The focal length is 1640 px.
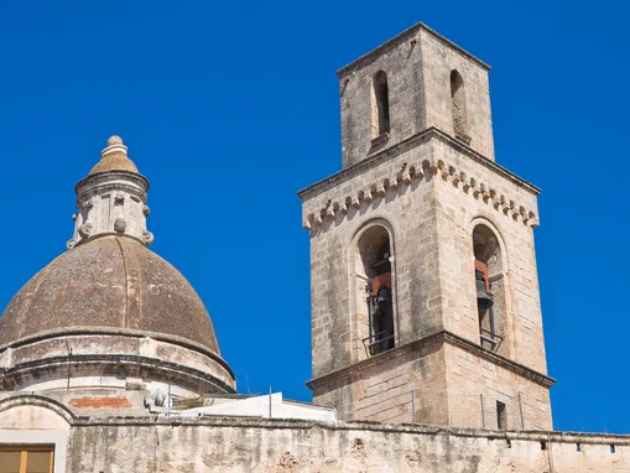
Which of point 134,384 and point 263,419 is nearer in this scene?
point 263,419

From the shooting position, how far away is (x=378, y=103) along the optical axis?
125 feet

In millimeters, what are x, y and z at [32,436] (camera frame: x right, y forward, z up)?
(-4349, 25242, -3081)

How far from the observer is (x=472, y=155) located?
3621cm

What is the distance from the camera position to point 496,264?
3640cm

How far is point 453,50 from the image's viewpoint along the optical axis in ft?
124

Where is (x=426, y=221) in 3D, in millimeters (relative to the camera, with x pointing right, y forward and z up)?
(2360, 34815, 328)

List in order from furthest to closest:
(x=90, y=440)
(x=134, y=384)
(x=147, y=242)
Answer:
1. (x=147, y=242)
2. (x=134, y=384)
3. (x=90, y=440)

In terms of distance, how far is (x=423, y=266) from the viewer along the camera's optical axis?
34.3 m

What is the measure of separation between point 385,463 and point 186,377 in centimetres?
864

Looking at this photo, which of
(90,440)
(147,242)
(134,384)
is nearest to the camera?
(90,440)

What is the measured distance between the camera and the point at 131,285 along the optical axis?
34671mm

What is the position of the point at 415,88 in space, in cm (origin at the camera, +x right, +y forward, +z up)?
(224, 3666, 330)

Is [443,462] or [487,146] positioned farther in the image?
[487,146]

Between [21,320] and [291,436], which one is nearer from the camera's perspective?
[291,436]

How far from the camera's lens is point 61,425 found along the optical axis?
25.3 meters

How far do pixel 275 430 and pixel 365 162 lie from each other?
476 inches

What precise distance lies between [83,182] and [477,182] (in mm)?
9229

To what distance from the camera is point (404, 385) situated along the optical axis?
3334 cm

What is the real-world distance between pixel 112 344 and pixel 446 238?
24.1ft

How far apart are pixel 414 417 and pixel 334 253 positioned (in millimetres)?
5370

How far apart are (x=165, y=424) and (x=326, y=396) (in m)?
9.94

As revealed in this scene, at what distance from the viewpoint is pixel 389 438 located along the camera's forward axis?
26096mm
